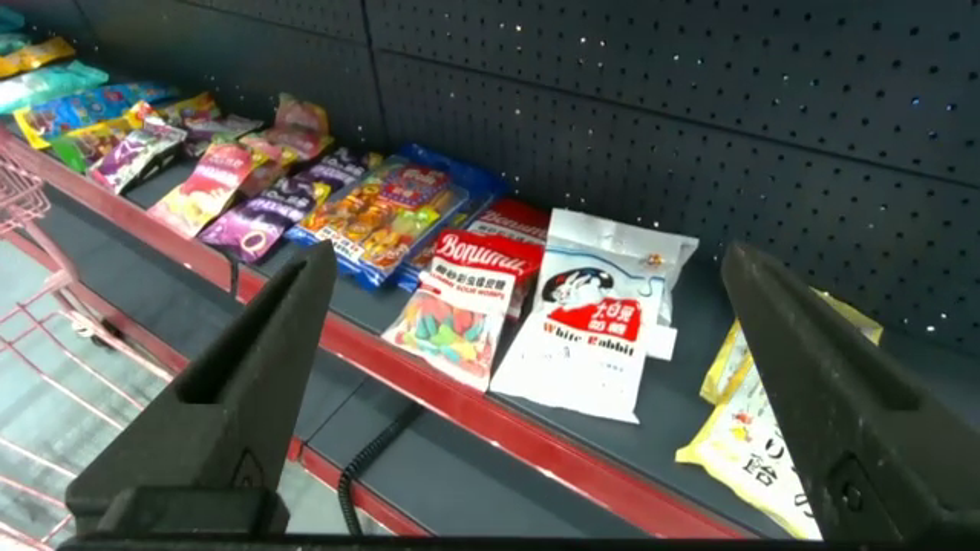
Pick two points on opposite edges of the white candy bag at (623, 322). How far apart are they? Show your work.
Real size: about 14.0 cm
Edges: (535, 301), (674, 334)
Size in the image = sqrt((674 - 535)^2 + (334 - 301)^2) = 143 px
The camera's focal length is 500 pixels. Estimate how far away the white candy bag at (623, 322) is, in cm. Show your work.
Distance = focal length * real size / size in the image = 500 * 14.0 / 143 = 49.0 cm
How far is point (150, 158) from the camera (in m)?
0.762
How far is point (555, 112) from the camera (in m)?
0.598
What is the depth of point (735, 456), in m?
0.421
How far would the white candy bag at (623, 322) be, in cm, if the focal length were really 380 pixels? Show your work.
Distance = focal length * real size / size in the image = 380 * 14.0 / 143 = 37.2 cm
